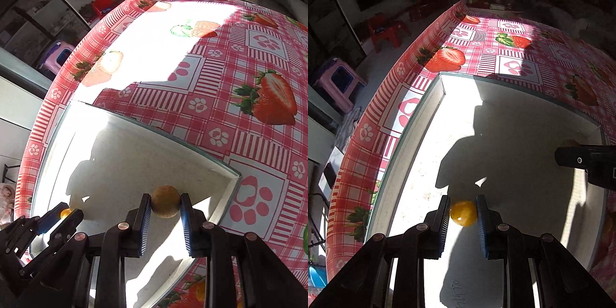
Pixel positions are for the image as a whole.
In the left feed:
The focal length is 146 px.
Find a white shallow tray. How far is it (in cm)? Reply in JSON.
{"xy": [235, 176], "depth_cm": 9.3}
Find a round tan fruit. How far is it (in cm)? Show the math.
Location: (165, 205)
Endpoints: (165, 185), (165, 218)
Apparent size = 218 - 185 = 33 px
Real size ≈ 2.7 cm
Distance = focal length · real size / apparent size = 146 · 2.7 / 33 = 11.9 cm
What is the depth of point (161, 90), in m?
0.157
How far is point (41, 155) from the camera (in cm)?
17.3
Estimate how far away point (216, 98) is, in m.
0.138
